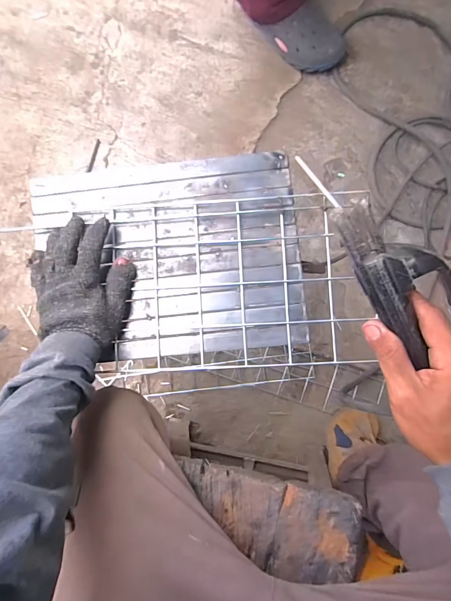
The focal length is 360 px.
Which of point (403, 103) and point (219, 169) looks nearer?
point (219, 169)

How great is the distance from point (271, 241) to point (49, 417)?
1.037 feet

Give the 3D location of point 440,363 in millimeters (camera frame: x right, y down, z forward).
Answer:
(167, 49, 279)

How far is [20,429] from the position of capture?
0.297m

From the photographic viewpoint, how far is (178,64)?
0.914 metres

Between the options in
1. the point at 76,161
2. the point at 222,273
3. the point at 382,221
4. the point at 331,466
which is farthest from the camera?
the point at 76,161

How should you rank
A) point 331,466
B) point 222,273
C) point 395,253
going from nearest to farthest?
1. point 395,253
2. point 222,273
3. point 331,466

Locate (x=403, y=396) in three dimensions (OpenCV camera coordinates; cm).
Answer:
(14.1, 7.6, 28.4)

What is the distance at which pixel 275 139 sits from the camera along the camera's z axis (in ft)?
2.910

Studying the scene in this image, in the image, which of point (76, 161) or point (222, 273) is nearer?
point (222, 273)

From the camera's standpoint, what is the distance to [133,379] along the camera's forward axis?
85.8cm

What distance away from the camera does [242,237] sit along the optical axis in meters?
0.466

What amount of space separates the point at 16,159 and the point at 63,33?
350 millimetres

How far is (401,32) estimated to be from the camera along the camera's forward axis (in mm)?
886

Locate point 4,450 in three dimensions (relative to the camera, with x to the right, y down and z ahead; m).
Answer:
(-0.171, 0.116, 0.278)

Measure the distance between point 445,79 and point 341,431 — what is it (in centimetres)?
86.2

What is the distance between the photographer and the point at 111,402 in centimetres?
44.6

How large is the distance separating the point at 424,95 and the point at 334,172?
29.3 centimetres

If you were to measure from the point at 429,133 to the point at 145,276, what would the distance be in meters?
0.795

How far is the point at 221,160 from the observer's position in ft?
1.576

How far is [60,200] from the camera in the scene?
0.480 m

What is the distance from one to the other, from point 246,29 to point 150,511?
106.0cm
